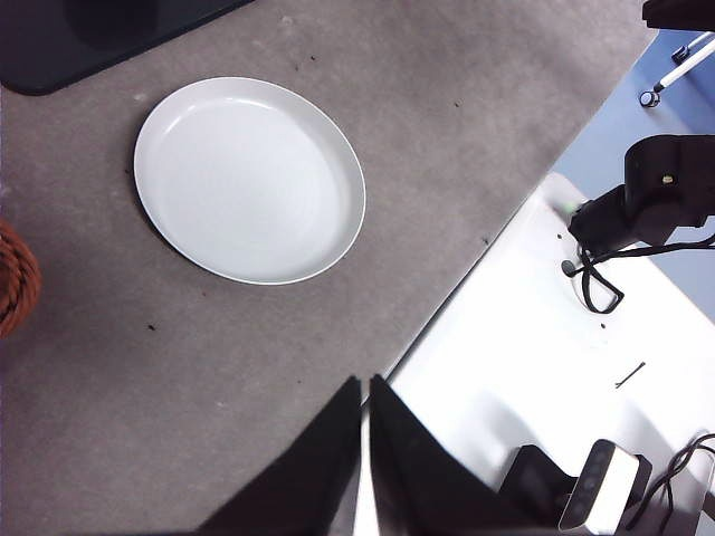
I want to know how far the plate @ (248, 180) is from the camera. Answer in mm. About 423 millimeters
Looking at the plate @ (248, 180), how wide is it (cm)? About 18.8 centimeters
